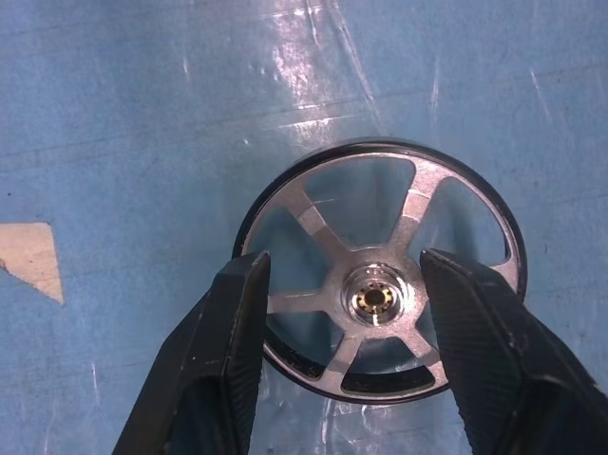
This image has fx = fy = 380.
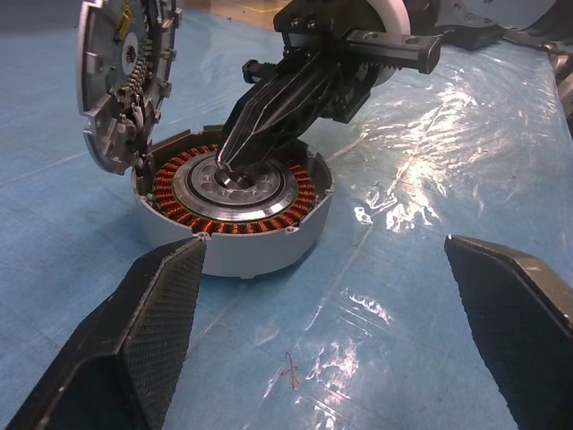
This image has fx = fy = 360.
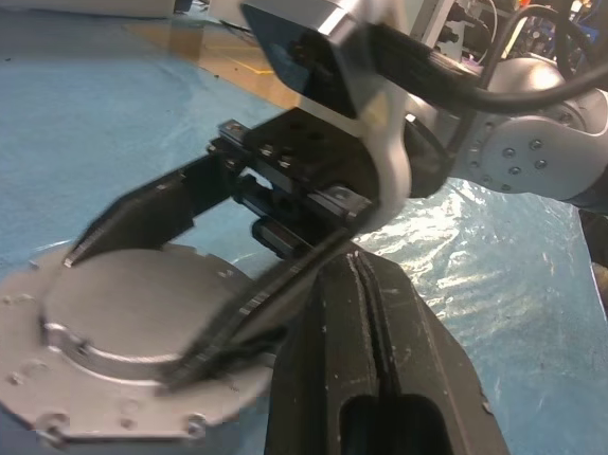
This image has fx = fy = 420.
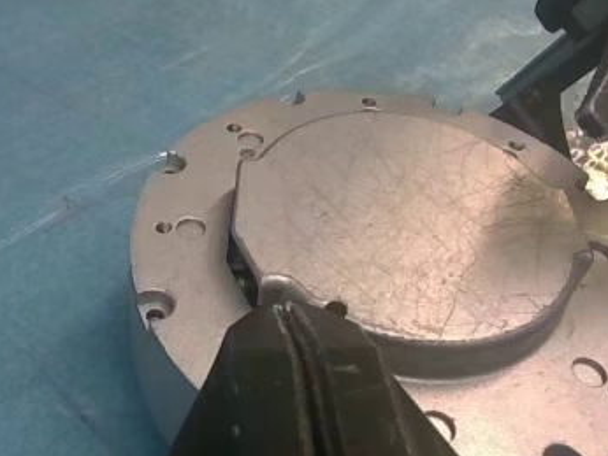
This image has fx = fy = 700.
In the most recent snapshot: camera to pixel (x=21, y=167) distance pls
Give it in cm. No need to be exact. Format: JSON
{"answer_cm": 18}
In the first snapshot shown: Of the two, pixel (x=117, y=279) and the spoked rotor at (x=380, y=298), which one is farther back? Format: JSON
{"answer": "pixel (x=117, y=279)"}
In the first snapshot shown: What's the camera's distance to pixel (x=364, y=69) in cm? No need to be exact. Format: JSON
{"answer_cm": 12}
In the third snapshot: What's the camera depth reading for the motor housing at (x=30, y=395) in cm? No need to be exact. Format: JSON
{"answer_cm": 9}
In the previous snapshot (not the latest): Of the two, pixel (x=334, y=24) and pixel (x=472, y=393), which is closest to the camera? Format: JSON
{"answer": "pixel (x=472, y=393)"}
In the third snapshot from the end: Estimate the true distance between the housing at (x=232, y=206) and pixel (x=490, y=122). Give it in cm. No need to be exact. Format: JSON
{"answer_cm": 33}
